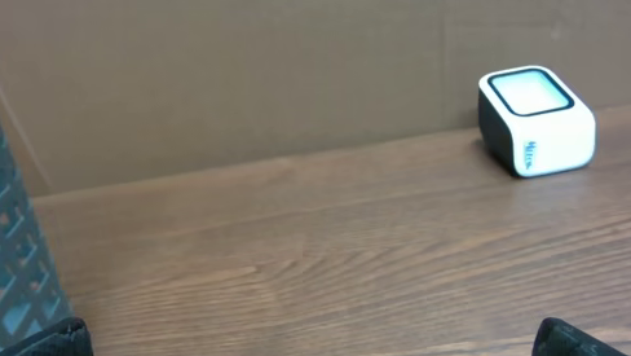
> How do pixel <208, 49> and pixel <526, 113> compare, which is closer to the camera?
I'd say pixel <526, 113>.
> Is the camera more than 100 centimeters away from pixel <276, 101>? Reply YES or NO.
NO.
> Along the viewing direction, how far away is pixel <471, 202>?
Somewhere near 44.7 centimeters.
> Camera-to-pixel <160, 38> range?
Around 58.6 centimeters.
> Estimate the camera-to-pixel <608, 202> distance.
Close to 41.0 centimeters.
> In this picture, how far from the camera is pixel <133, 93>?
The depth is 62.3 centimeters.
